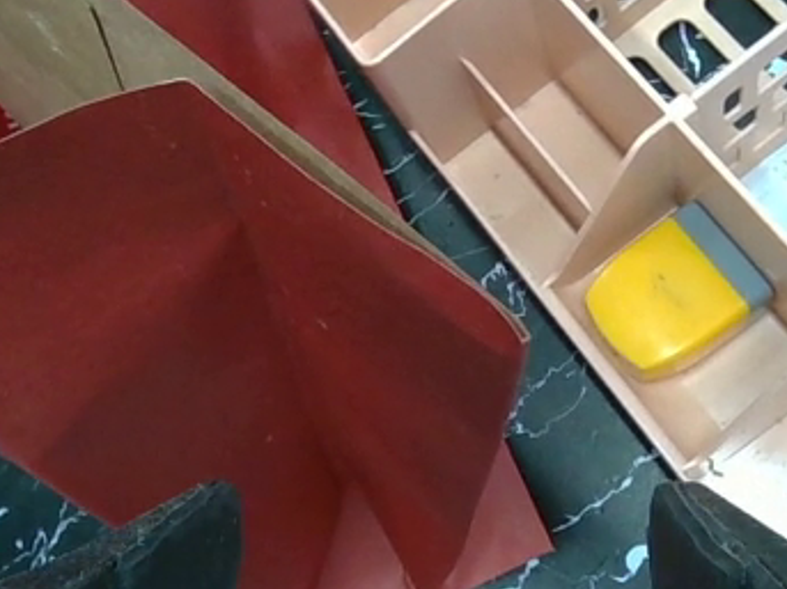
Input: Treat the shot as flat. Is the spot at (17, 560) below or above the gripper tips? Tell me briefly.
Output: The spot at (17, 560) appears below the gripper tips in the shot.
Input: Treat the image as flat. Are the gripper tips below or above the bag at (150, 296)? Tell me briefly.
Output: The gripper tips appear below the bag at (150, 296) in the image.
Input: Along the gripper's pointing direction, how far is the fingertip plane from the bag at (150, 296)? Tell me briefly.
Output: The bag at (150, 296): 2.7 centimeters.
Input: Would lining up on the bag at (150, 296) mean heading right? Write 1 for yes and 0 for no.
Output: 0
